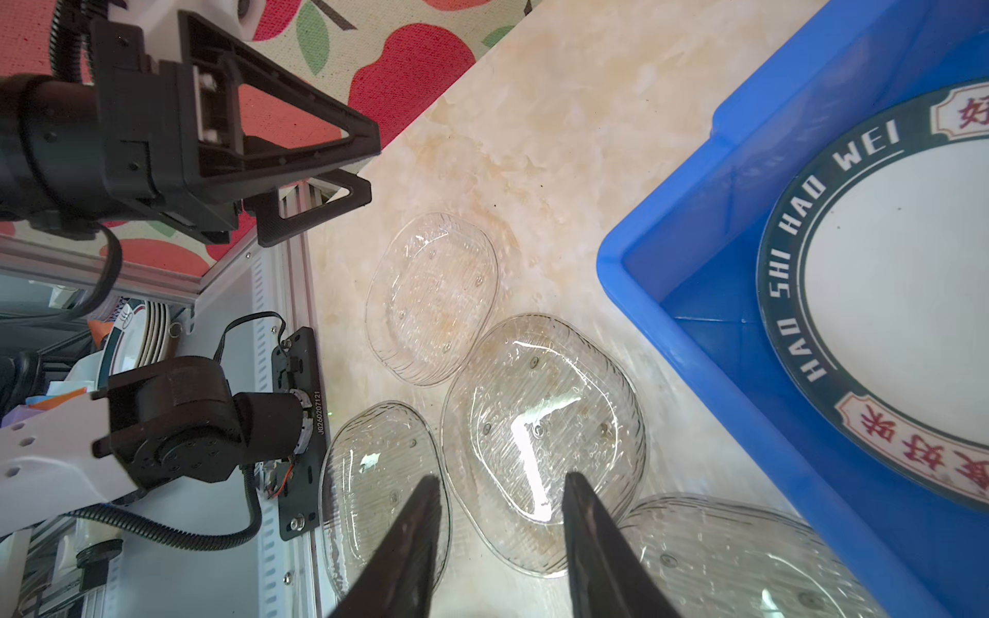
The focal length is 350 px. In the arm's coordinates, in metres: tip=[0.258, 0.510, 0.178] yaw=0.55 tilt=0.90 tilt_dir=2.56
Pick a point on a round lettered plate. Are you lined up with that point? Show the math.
Round lettered plate: at (873, 252)
Going straight down, the gripper lands at: (609, 447)
Error right in the picture ≈ 0.144 m
Error up in the picture ≈ 0.090 m
Picture right, in the arm's axes = (cos(yaw), sin(yaw)) = (cos(0.55), sin(0.55)) = (0.853, 0.523)
Picture up, in the arm's axes = (-sin(yaw), cos(yaw)) = (-0.523, 0.853)
Move = error right * picture right + error up * picture up = 0.144 * (0.853, 0.523) + 0.090 * (-0.523, 0.853) = (0.076, 0.152) m
New position = tip + move = (0.258, 0.510) + (0.076, 0.152) = (0.334, 0.662) m
Distance to move = sqrt(0.076^2 + 0.152^2) = 0.170 m
Lined up (within 0.02 m)? 0.170 >= 0.02, so no
